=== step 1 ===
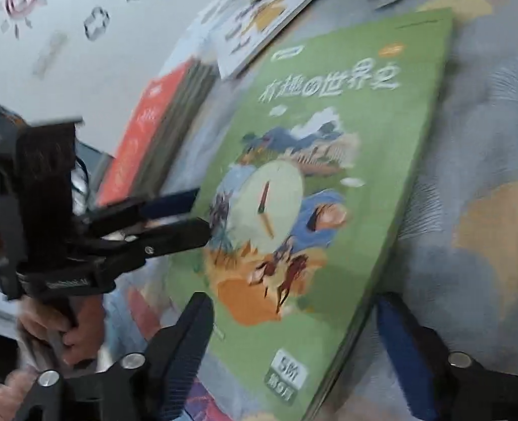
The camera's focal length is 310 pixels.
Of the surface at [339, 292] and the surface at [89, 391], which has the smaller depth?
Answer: the surface at [89, 391]
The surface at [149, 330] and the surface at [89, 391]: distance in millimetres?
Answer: approx. 207 millimetres
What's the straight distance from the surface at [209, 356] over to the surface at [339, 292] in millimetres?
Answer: approx. 106 millimetres
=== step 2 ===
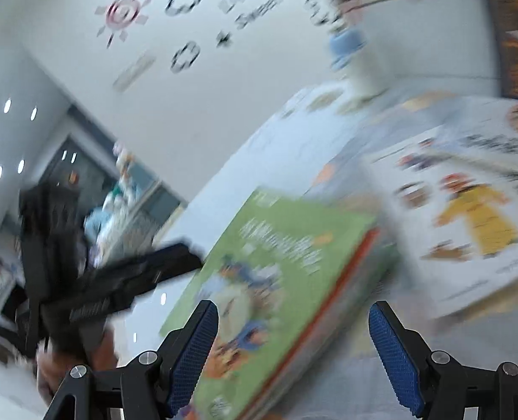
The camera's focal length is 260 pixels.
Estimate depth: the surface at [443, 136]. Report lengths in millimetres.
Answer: approx. 252 millimetres
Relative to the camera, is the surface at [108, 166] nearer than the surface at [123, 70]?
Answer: no
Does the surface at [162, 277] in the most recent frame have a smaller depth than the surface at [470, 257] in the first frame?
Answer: no
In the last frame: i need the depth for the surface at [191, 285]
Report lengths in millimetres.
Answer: approx. 301 millimetres
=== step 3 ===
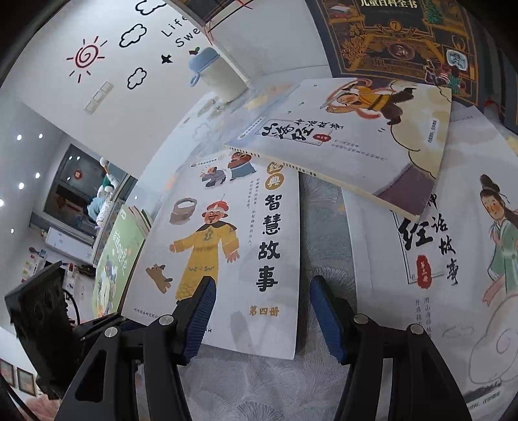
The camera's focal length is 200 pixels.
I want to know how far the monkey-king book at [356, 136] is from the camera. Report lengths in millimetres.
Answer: approx. 137 millimetres
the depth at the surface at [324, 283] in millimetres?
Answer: approx. 100 millimetres
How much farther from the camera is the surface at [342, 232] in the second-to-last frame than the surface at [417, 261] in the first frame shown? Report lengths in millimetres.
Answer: 106 millimetres
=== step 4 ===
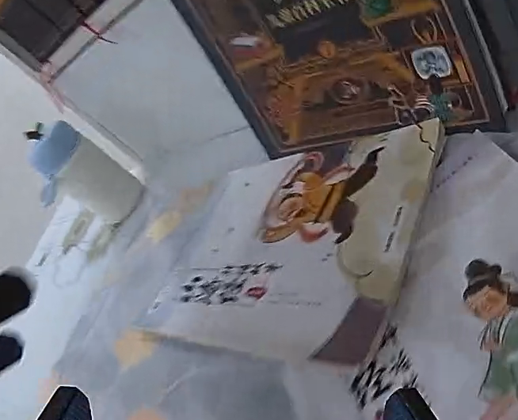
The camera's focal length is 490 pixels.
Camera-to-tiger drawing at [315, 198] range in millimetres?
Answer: approx. 342 millimetres
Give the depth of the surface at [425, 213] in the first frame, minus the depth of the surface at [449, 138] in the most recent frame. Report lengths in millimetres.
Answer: -182 millimetres
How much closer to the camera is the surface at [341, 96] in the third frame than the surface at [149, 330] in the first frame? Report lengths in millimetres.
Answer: 88 millimetres
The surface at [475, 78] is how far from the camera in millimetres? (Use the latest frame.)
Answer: approx. 272 millimetres
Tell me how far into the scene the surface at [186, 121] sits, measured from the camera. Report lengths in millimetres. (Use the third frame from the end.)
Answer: approx. 1401 millimetres
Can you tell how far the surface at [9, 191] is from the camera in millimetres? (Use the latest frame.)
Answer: approx. 1558 millimetres
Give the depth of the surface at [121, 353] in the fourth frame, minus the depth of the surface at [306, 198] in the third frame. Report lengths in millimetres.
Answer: 240 millimetres
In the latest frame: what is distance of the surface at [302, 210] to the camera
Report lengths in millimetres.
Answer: approx. 343 millimetres
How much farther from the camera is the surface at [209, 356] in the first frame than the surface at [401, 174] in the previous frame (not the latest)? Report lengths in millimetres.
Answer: 79 millimetres
